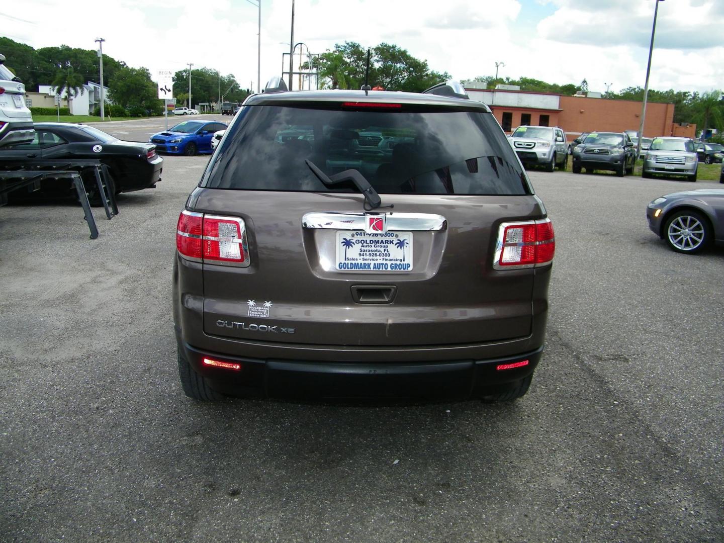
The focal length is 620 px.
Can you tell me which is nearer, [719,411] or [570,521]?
[570,521]

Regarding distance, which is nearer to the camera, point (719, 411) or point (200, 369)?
point (200, 369)

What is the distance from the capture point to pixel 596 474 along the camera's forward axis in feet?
9.96

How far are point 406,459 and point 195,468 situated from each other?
1046 mm

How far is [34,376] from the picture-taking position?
4.08 meters

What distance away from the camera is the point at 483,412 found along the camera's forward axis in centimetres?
371

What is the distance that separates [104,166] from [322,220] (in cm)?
885

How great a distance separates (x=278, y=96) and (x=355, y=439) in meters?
1.83

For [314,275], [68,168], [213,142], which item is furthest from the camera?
[68,168]

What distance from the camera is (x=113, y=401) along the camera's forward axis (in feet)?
12.2

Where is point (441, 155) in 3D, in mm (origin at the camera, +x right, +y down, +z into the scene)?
(371, -540, 2902)

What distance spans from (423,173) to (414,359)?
0.84 metres

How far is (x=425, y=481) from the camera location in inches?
117

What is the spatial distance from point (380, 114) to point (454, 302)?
970 mm

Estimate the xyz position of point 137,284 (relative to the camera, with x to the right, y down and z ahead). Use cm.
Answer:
(-230, 14, 639)

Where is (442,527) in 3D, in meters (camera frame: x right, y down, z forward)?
(0.34, 1.07, 2.61)

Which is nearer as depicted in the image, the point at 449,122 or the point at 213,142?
the point at 449,122

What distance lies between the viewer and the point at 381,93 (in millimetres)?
3141

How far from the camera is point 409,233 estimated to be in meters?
2.68

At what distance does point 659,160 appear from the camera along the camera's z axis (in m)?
23.8

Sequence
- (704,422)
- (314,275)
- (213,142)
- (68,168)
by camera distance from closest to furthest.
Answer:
(314,275) → (704,422) → (213,142) → (68,168)

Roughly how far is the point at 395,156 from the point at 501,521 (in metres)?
1.68

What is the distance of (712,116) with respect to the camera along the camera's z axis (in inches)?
3019
